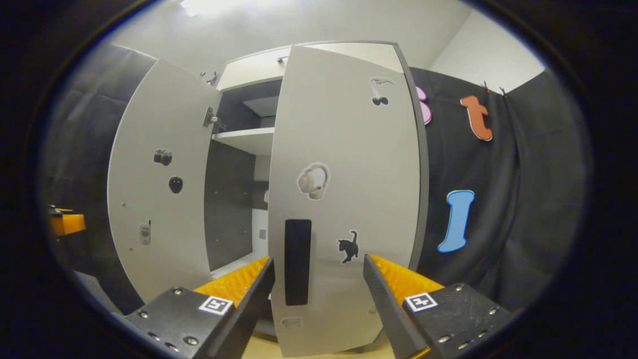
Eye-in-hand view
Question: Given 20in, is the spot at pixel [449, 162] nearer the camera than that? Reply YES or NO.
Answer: NO.

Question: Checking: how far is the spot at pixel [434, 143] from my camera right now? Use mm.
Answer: About 618mm.

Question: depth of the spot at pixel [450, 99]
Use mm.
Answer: Estimated at 598mm.

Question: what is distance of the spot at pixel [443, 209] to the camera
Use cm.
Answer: Depth: 60.1cm.

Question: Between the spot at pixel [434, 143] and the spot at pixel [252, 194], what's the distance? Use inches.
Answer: approx 30.3in

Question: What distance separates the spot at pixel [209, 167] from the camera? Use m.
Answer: Looks like 0.418m.

